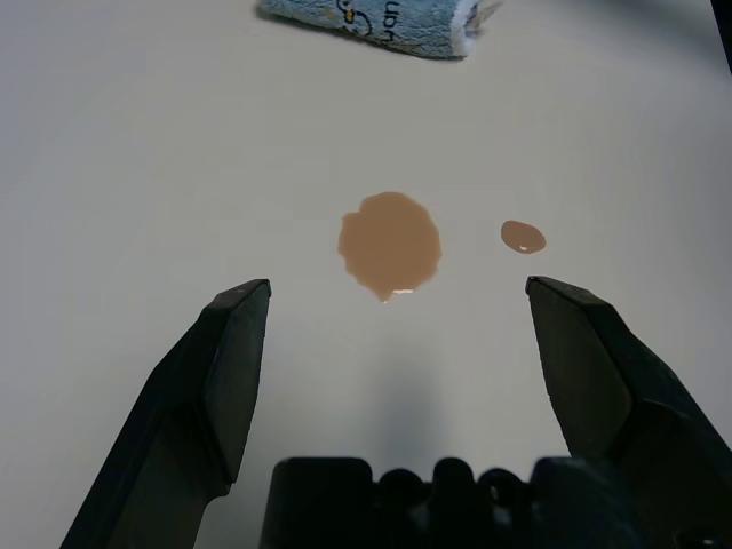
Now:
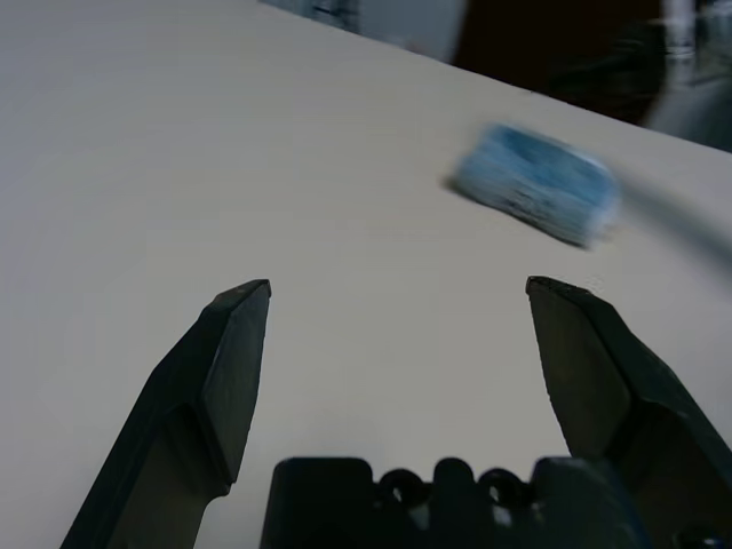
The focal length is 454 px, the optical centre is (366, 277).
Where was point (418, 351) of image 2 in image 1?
[315, 199]
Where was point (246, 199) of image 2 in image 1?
[62, 61]
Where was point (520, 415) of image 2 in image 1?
[444, 241]
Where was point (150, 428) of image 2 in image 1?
on the gripper
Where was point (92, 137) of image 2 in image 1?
out of view
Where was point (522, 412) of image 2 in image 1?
[445, 237]
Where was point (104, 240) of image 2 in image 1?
out of view
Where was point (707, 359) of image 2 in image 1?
[646, 124]
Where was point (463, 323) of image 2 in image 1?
[366, 151]
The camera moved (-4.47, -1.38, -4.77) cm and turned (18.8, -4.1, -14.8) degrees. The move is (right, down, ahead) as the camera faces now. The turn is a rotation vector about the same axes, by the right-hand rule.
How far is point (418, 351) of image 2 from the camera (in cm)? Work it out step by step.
Match in image 1: (315, 199)
Lens distortion: small
With the camera's turn undone = (315, 199) rotated by (-18.8, 4.1, 14.8) degrees = (350, 342)
Shift in x = 350 - 418 = -68 px
Pixels from centre = 350 - 366 = -16 px
Depth = (focal length * move right - pixels from centre * move ahead) / shift = (454 * (-4.47) - (-16) * (-4.77)) / (-68) = (-2029.38 - 76.32) / (-68) = -2105.7 / (-68) = 31.0 cm
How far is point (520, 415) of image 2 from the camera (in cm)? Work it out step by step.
Match in image 1: (444, 241)
Lens distortion: small
With the camera's turn undone = (444, 241) rotated by (-18.8, 4.1, 14.8) degrees = (468, 419)
Shift in x = 468 - 520 = -52 px
Pixels from centre = 468 - 366 = 102 px
Depth = (focal length * move right - pixels from centre * move ahead) / shift = (454 * (-4.47) - 102 * (-4.77)) / (-52) = (-2029.38 - (-486.54)) / (-52) = -1542.84 / (-52) = 29.7 cm
